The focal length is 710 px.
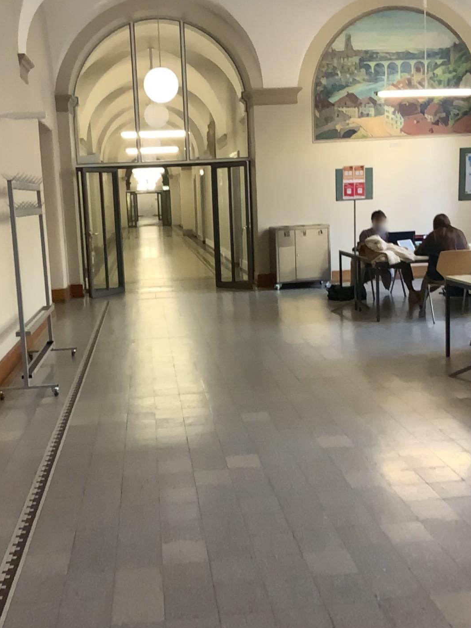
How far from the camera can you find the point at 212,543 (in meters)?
3.19

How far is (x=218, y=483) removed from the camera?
3832 millimetres

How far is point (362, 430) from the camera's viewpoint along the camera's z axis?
4.58 metres

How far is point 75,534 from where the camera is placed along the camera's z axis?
3319 mm

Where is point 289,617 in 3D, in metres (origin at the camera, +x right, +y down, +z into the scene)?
(0.19, 1.10, 2.65)

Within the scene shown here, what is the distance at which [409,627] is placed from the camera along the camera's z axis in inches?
101

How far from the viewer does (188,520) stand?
11.2 feet

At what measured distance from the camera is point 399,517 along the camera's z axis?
133 inches

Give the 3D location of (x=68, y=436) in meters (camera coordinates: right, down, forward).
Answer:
(-1.08, 0.79, 4.61)

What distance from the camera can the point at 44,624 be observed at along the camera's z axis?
264 cm

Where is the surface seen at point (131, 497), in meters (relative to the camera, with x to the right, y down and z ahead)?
(-0.53, 0.94, 3.69)

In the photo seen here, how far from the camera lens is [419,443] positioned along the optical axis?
170 inches
